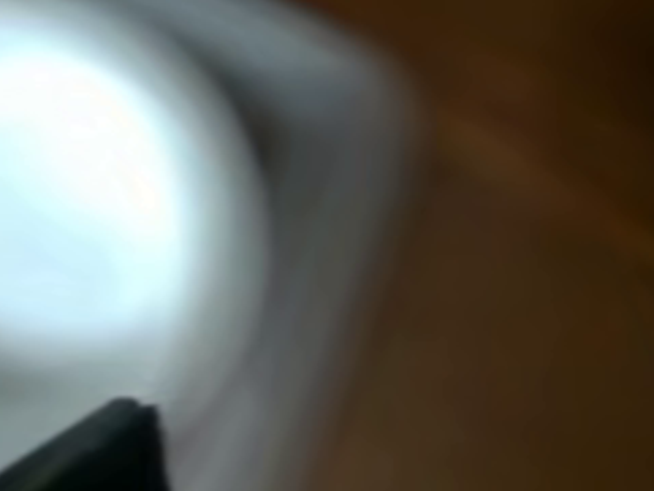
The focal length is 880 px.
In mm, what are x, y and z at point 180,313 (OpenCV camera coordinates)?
(-42, 19, 271)

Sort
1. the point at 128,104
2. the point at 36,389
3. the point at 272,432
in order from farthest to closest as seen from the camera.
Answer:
the point at 272,432
the point at 36,389
the point at 128,104

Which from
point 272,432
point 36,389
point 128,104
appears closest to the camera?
point 128,104

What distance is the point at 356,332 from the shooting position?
288 mm

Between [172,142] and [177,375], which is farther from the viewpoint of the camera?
[177,375]

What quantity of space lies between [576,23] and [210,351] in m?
0.16

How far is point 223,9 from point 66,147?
0.212 ft

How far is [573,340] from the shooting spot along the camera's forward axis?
292mm

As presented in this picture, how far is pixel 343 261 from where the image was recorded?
0.936ft

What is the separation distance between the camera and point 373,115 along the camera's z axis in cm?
28.2

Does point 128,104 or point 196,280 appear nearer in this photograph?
point 128,104

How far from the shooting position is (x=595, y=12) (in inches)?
11.10

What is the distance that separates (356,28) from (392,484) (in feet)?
0.48

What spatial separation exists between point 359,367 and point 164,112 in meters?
0.10

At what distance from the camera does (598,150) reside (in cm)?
28.6

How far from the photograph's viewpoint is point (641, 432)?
29.6cm

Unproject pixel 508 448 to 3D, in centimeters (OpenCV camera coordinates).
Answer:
(6.1, 6.7, 29.4)

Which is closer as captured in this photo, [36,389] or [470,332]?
[36,389]

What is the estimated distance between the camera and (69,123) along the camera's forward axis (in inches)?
9.79

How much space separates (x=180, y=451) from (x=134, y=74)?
12.2 centimetres

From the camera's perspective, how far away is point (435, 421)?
0.29m

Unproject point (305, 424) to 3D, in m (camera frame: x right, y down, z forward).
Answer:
(-0.006, 0.056, 0.290)

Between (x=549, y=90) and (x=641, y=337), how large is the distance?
0.293 ft
